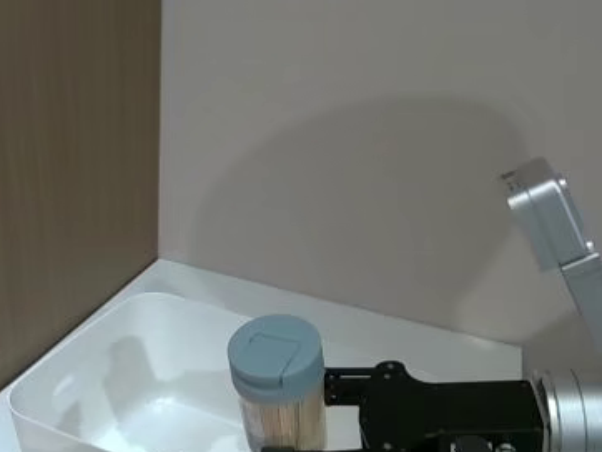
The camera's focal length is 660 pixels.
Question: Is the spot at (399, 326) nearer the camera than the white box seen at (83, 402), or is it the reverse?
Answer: white box seen at (83, 402)

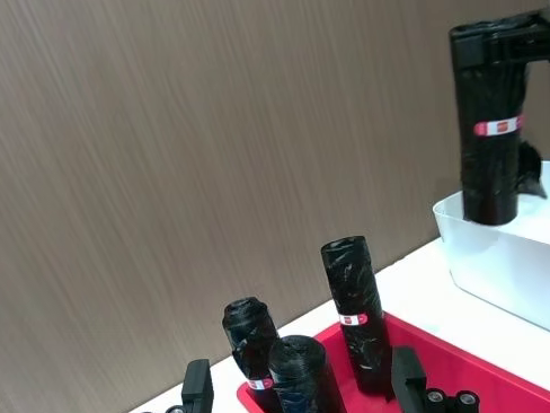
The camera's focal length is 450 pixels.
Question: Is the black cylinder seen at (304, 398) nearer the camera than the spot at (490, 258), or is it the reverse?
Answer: black cylinder seen at (304, 398)

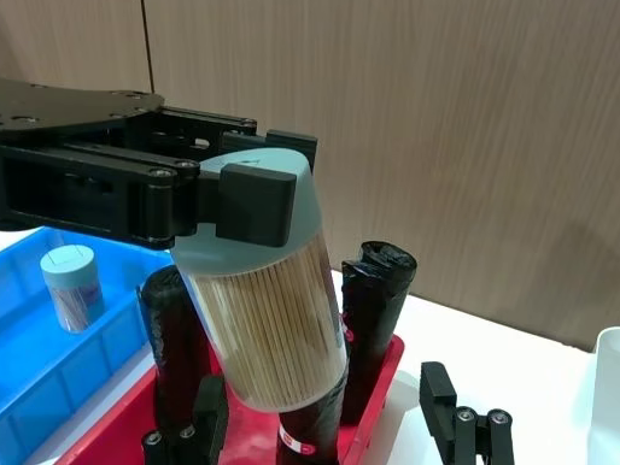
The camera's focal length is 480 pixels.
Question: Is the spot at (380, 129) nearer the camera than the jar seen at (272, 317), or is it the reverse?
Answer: jar seen at (272, 317)

